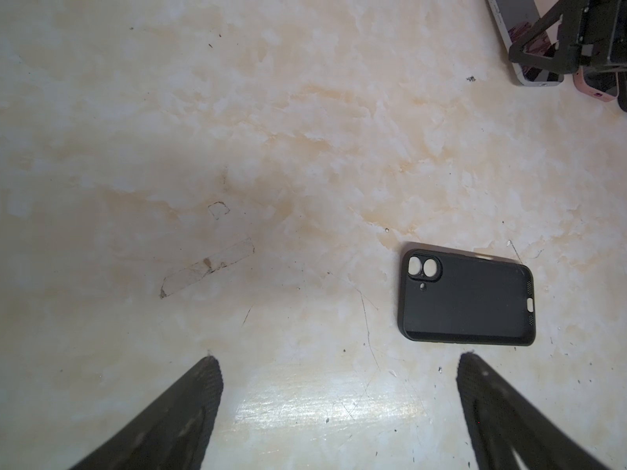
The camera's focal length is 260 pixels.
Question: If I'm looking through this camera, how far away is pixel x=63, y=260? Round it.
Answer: 19 centimetres, roughly.

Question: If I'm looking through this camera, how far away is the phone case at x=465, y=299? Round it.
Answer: 24 centimetres, roughly.

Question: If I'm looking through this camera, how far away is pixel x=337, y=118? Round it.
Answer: 24 centimetres, roughly.

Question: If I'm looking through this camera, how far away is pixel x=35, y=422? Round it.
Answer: 17 centimetres, roughly.

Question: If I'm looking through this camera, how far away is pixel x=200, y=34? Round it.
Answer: 22 centimetres, roughly.

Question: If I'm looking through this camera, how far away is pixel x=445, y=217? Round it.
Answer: 25 centimetres, roughly.

